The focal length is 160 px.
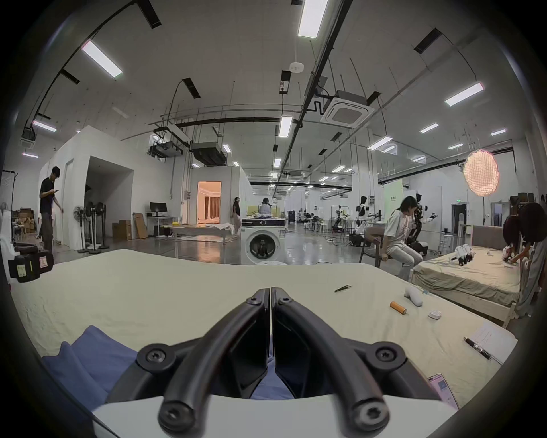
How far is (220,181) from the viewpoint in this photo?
6966 mm

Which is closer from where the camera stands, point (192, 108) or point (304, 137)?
point (192, 108)

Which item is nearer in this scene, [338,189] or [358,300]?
[358,300]

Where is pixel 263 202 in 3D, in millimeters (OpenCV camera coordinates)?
(-398, -651, 6327)

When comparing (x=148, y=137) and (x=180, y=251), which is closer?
(x=180, y=251)

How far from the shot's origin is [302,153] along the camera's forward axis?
855.7 centimetres

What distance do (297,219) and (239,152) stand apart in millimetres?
4858

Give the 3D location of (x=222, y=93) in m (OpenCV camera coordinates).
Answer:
(-1.864, -4.590, 4.548)

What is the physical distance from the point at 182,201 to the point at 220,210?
5.734 feet

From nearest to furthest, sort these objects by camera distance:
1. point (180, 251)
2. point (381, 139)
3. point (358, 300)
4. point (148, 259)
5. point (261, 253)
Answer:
point (358, 300)
point (148, 259)
point (261, 253)
point (180, 251)
point (381, 139)

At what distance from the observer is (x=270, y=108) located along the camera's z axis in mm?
5390

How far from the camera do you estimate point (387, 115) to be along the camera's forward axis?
4667 mm

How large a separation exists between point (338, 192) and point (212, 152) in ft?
20.890

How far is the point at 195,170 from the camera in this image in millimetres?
6785

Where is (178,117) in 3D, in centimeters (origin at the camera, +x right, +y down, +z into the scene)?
(-407.0, -435.6, 521.1)

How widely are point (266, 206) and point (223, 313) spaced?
19.158 ft

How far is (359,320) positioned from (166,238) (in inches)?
242.52

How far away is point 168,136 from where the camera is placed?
206.79 inches

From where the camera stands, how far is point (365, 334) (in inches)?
12.99

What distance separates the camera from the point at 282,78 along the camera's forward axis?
12.992 feet

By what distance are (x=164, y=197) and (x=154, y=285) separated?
6.819m

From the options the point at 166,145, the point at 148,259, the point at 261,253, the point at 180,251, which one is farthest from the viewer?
the point at 166,145

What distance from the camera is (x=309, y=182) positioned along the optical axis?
8310mm
